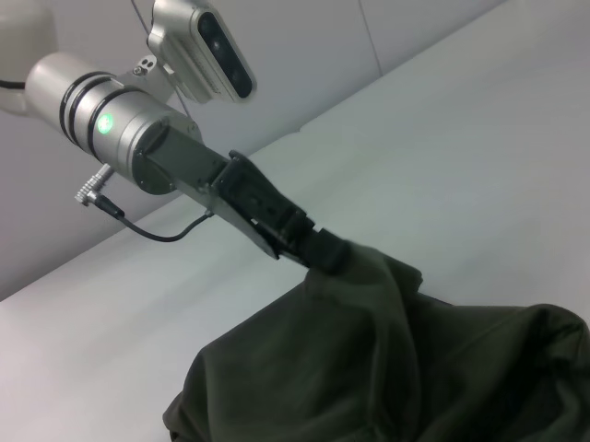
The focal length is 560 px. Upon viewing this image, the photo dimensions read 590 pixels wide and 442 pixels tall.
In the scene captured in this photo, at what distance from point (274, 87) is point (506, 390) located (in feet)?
2.539

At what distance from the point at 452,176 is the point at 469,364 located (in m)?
0.311

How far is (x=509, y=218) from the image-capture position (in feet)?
1.650

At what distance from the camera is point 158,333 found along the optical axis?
1.893 feet

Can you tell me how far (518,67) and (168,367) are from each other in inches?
25.76

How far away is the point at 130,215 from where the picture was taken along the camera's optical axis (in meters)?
0.926

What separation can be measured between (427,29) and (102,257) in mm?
769

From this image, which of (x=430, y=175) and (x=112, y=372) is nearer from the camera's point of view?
(x=112, y=372)

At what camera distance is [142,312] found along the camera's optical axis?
2.069 feet

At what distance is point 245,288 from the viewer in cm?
58.2

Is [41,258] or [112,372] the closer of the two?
[112,372]

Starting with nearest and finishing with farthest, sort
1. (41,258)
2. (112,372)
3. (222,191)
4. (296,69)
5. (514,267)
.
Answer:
(222,191) → (514,267) → (112,372) → (41,258) → (296,69)

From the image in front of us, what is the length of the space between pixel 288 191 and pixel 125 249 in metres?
0.257

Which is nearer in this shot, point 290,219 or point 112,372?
point 290,219

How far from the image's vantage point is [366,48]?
3.540 feet

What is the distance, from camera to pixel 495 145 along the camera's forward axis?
2.112 feet

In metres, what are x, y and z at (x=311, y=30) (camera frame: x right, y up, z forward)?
(0.019, 0.348, 1.014)

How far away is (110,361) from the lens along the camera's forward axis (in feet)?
1.855

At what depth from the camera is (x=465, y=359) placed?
349mm

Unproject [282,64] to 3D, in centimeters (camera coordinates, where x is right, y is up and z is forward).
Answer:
(-3.2, 28.4, 100.3)

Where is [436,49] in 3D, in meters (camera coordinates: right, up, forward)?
(0.267, 0.342, 1.104)

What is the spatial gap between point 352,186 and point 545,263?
1.005ft

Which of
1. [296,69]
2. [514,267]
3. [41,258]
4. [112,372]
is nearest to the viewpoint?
[514,267]
